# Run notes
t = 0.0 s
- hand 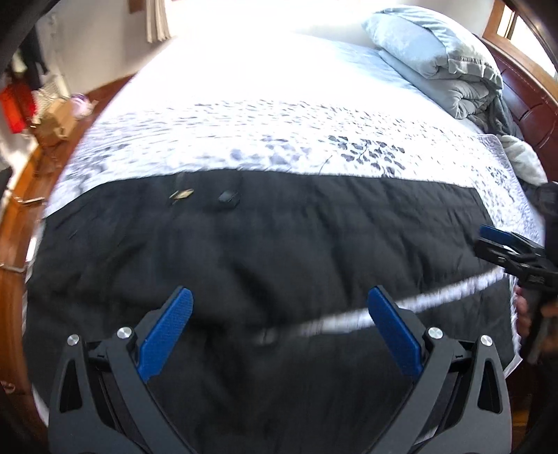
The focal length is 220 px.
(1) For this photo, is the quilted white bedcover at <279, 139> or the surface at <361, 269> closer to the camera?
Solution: the surface at <361, 269>
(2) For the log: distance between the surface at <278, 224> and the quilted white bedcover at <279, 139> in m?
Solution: about 0.200 metres
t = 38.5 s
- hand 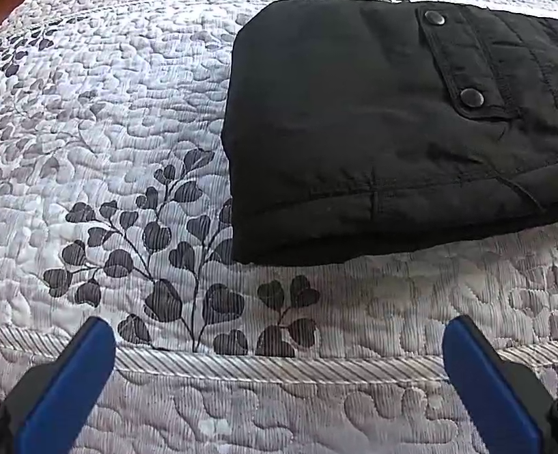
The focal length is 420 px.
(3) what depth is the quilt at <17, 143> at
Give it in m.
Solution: about 0.349 metres
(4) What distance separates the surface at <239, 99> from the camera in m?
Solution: about 0.274 metres
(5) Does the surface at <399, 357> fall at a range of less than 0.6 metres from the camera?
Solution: yes
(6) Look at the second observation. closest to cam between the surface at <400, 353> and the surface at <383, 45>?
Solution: the surface at <400, 353>
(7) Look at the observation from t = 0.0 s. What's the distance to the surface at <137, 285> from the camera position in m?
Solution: about 0.181 metres
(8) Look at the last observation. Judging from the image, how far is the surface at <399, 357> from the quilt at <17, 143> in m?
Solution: about 0.383 metres
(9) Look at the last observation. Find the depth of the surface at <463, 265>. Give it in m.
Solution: about 0.272 metres
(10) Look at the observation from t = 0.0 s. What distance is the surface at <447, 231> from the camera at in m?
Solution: about 0.290 metres
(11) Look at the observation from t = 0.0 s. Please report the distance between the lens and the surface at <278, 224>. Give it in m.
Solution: about 0.253 metres
